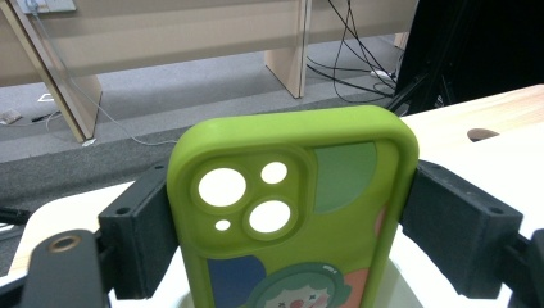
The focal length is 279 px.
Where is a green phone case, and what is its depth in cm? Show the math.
Position in the image: (293, 212)
Edges: (171, 206), (403, 206)
Size in the image = 403 − 171 = 232 px
Actual size ≈ 7.3 cm
Distance from the camera = focal length × actual size / size in the image = 279 × 7.3 / 232 = 8.8 cm
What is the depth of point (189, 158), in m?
0.071
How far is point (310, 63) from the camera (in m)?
2.034
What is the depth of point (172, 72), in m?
2.012
